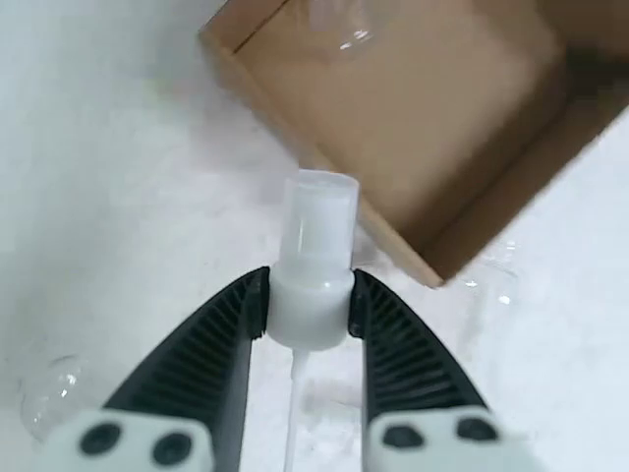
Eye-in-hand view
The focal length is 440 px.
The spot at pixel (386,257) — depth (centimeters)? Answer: 25.0
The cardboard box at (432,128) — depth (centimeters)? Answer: 24.5
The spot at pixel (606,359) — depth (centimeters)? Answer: 27.3
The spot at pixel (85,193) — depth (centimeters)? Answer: 22.7
